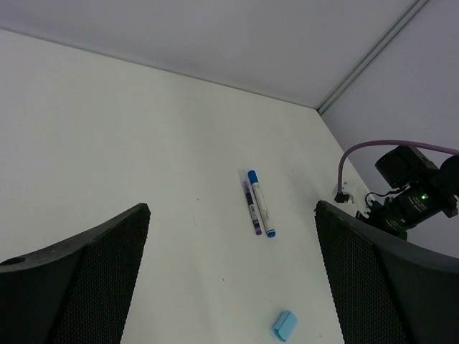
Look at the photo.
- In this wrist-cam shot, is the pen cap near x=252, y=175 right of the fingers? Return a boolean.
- true
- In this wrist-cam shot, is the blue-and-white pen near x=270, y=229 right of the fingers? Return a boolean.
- true
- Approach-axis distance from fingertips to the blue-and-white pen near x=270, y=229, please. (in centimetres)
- 16.0 centimetres
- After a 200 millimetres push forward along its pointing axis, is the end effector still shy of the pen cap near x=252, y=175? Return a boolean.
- true
